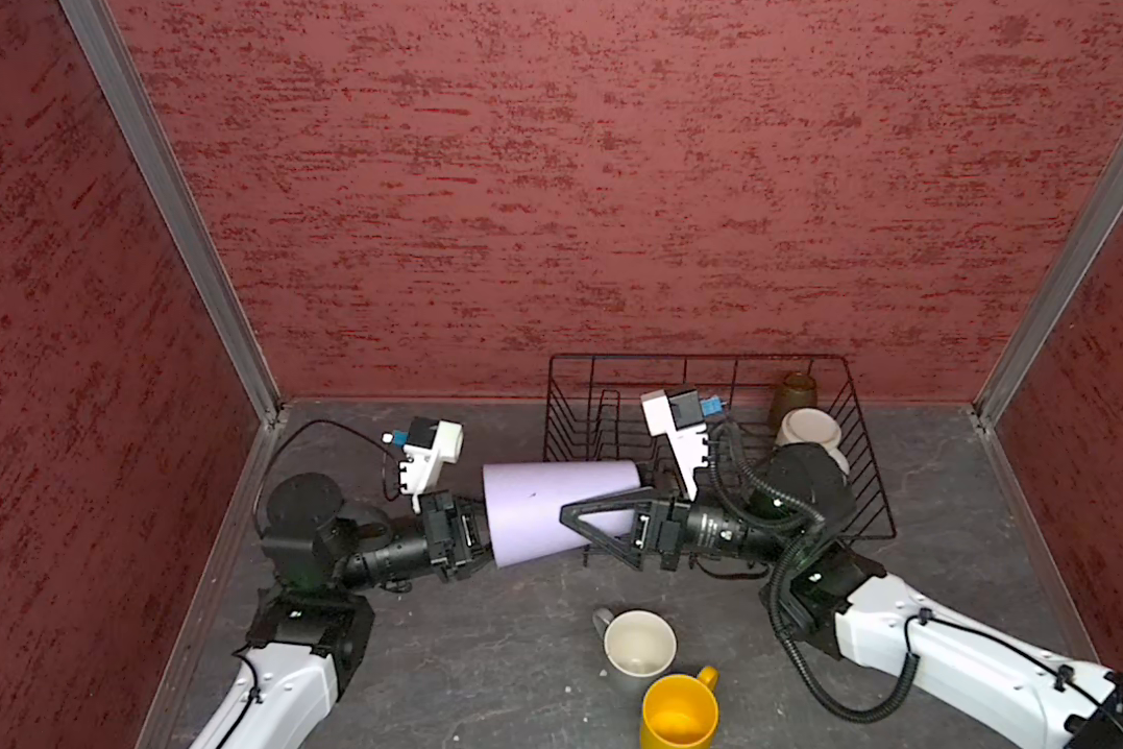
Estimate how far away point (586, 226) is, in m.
1.013
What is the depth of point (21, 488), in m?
0.734
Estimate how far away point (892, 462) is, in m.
1.176
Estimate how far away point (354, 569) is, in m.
0.638
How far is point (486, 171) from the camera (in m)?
0.954
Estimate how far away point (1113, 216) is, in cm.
98.8
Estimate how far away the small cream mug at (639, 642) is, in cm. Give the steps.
Actual span ≈ 9.1 cm
Edges: (600, 642), (678, 642)
Span in pixels = 678 − 600 = 78 px
Focal length ≈ 760 px
Depth = focal length × actual span / span in pixels = 760 × 9.1 / 78 = 88.7 cm
